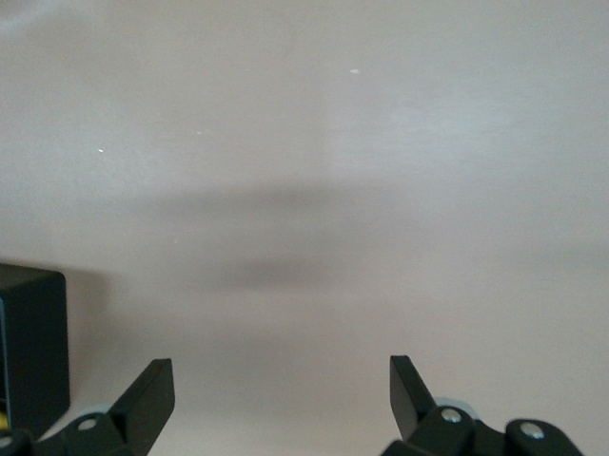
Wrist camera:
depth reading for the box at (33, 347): 47 cm
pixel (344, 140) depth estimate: 43 cm
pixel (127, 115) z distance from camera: 46 cm
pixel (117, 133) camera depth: 47 cm
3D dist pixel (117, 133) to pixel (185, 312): 25 cm
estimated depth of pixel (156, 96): 45 cm
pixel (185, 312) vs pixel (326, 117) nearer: pixel (326, 117)
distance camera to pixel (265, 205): 45 cm
